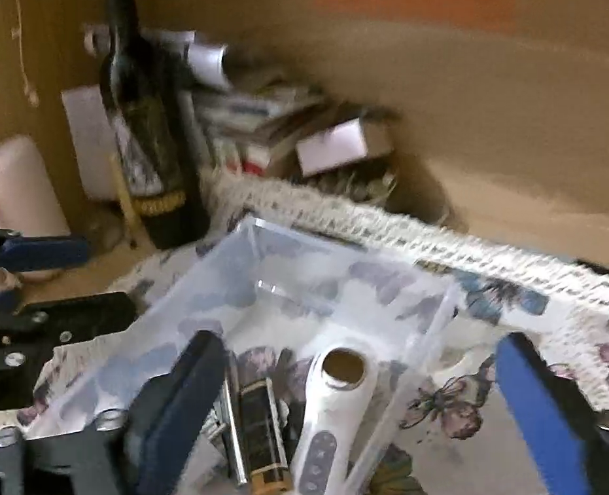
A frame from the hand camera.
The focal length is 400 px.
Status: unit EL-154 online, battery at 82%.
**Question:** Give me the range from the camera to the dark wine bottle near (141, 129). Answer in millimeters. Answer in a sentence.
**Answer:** The dark wine bottle near (141, 129) is at a depth of 341 mm.

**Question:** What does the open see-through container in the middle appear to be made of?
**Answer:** It seems to be made of clear plastic.

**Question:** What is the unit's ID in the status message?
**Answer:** EL-154

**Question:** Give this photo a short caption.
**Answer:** Robot gripper above a cluttered tabletop

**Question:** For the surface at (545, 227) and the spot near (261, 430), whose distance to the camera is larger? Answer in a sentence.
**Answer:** Of the two, the surface at (545, 227) and the spot near (261, 430), the farther is the surface at (545, 227).

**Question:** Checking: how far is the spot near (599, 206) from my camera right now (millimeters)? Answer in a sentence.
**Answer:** The spot near (599, 206) lies at roughly 319 mm from the camera.

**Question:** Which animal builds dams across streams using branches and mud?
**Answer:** The beaver

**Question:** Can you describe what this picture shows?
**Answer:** A gripper with black and blue fingers reaches over a see-through container holding a white handheld device and other small items, on a butterfly-patterned cloth with a dark bottle and piled papers behind.

